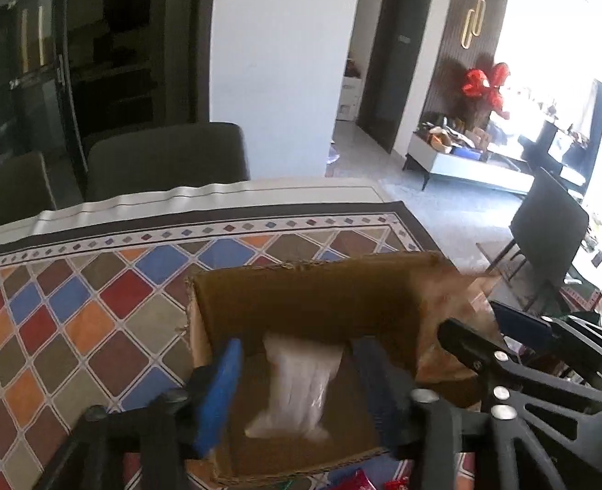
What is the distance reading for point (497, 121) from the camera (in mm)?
2173

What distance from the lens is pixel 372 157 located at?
8.601ft

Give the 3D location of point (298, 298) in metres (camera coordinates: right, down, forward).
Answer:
(-0.003, 0.046, 0.242)

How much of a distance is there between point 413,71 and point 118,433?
9.962ft

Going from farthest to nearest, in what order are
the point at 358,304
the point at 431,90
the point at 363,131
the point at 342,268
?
1. the point at 363,131
2. the point at 431,90
3. the point at 358,304
4. the point at 342,268

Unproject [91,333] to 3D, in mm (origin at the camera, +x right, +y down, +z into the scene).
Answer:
(-281, 111, 288)

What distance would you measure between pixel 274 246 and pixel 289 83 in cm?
100.3

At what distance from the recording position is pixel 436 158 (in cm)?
201.3

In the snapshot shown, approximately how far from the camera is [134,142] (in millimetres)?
506

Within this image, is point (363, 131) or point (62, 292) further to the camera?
point (363, 131)

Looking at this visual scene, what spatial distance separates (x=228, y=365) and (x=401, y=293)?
0.739 ft

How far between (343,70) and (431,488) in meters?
1.415

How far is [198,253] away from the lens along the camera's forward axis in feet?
1.377

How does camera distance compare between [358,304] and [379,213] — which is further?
[379,213]

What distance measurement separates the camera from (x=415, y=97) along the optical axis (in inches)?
86.21

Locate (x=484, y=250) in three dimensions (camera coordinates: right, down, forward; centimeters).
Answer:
(134.3, 1.6, 176.3)

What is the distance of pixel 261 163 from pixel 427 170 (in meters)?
1.470

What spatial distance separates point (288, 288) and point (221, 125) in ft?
1.571

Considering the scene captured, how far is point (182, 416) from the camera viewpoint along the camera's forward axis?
66 millimetres

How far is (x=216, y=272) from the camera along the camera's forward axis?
201 mm

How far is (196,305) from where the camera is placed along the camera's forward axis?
197 millimetres

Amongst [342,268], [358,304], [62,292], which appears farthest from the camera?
[62,292]

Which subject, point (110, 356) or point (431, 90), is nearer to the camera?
point (110, 356)
